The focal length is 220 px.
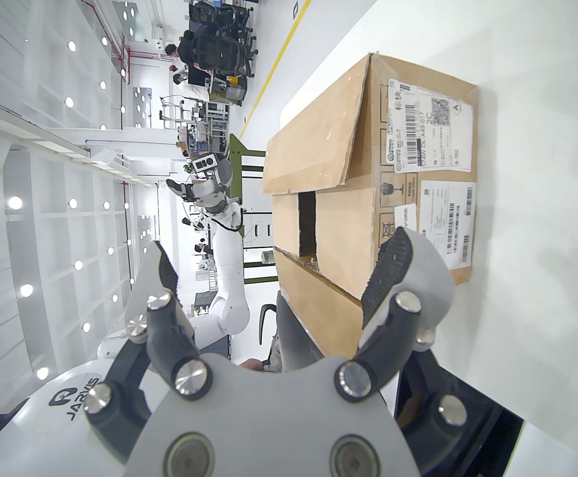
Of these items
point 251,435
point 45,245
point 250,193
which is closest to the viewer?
point 251,435

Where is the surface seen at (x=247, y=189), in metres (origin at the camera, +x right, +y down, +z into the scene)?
(-0.416, -0.472, 2.050)

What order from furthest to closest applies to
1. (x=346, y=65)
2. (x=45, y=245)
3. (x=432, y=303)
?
(x=45, y=245) → (x=346, y=65) → (x=432, y=303)

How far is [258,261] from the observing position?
1348 mm

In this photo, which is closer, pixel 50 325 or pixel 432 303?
pixel 432 303

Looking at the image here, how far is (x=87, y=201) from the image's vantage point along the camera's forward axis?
17.072 ft

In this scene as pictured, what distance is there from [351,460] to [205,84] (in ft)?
14.290

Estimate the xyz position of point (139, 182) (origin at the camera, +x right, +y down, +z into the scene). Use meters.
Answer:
(-4.755, -1.762, 6.454)

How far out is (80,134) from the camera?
444.7 cm

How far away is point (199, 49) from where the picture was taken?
2.701 m

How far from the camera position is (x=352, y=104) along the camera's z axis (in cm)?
20.2

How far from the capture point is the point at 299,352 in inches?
31.60

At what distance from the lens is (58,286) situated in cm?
424.2

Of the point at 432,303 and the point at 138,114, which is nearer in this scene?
the point at 432,303

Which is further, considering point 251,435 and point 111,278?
point 111,278

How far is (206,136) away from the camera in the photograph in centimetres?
488.5

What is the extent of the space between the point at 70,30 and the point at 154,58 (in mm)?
2035

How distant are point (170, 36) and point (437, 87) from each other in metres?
7.236

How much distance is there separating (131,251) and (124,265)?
19.03 inches

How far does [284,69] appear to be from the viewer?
2.243 meters

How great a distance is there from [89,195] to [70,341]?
361.0 centimetres

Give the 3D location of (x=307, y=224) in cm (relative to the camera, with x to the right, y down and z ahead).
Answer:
(2.8, -2.4, 37.1)

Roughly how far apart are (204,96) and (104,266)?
5464 millimetres
